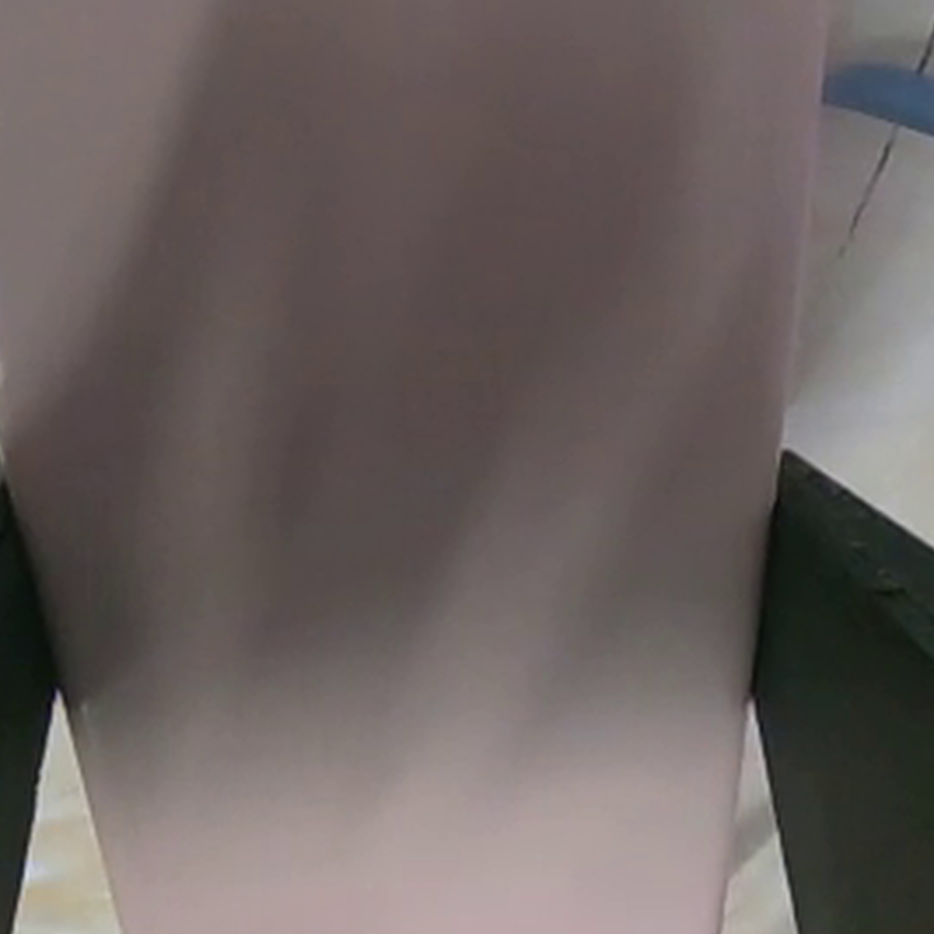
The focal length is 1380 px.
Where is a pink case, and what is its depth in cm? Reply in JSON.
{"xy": [369, 113], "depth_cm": 10.1}
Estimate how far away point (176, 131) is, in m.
0.101
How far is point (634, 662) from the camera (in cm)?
12.9
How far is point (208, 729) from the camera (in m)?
0.130
